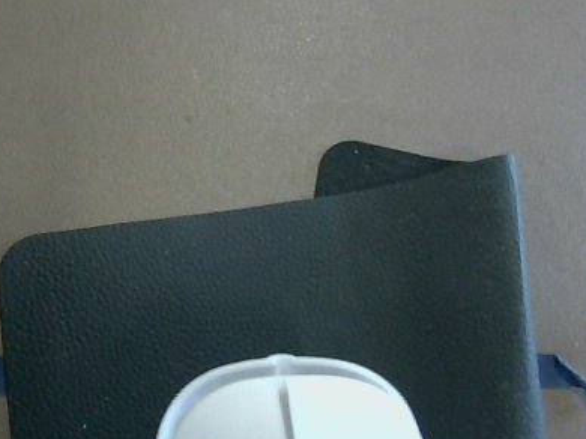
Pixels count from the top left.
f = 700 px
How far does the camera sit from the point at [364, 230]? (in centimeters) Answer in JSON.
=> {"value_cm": 20}
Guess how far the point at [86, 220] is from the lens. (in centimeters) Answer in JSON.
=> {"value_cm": 19}
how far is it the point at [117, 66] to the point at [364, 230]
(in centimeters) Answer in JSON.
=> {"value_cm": 9}
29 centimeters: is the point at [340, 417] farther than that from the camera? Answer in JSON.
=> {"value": false}
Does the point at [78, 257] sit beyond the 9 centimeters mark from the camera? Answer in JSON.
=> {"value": true}
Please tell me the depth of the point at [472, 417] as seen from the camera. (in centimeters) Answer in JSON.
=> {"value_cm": 18}
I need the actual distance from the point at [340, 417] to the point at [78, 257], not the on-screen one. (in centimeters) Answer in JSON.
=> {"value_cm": 8}
